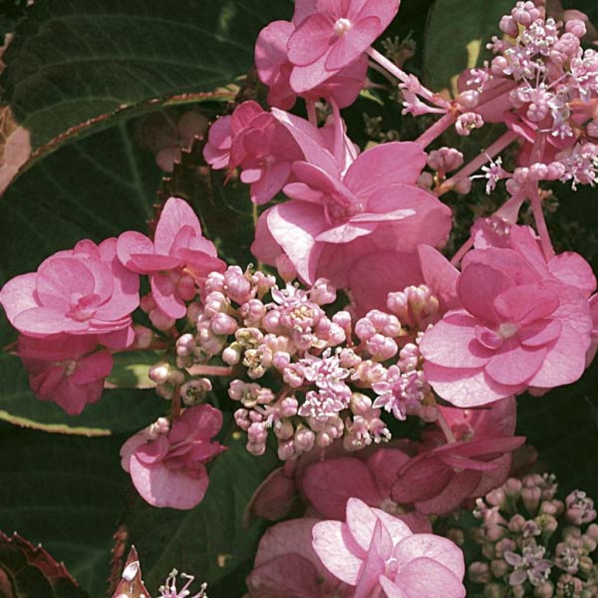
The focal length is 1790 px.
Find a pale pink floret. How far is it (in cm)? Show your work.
Position in the image: (355, 223)
Endpoints: (251, 246), (445, 207)
Size in the image = sqrt((445 - 251)^2 + (246 - 207)^2) = 198 px
True size: about 4.1 cm
Distance from the camera = focal length * true size / size in the image = 1790 * 4.1 / 198 = 37.1 cm
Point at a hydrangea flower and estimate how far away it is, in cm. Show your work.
Position in the image: (171, 257)
Endpoints: (168, 200), (177, 317)
Size in the image = sqrt((177 - 168)^2 + (317 - 200)^2) = 117 px
True size: about 2.5 cm
Distance from the camera = focal length * true size / size in the image = 1790 * 2.5 / 117 = 38.2 cm
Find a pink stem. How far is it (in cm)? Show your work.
Position in the image: (406, 78)
Endpoints: (367, 49), (448, 107)
Size in the image = sqrt((448 - 367)^2 + (107 - 49)^2) = 100 px
True size: about 2.2 cm
Distance from the camera = focal length * true size / size in the image = 1790 * 2.2 / 100 = 39.4 cm
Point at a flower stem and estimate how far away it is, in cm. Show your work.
Position in the image: (478, 161)
Endpoints: (438, 194), (515, 132)
Size in the image = sqrt((515 - 438)^2 + (194 - 132)^2) = 99 px
True size: about 2.1 cm
Distance from the camera = focal length * true size / size in the image = 1790 * 2.1 / 99 = 38.0 cm
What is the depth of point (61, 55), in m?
0.441
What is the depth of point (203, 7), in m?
0.461
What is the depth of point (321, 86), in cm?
39.0
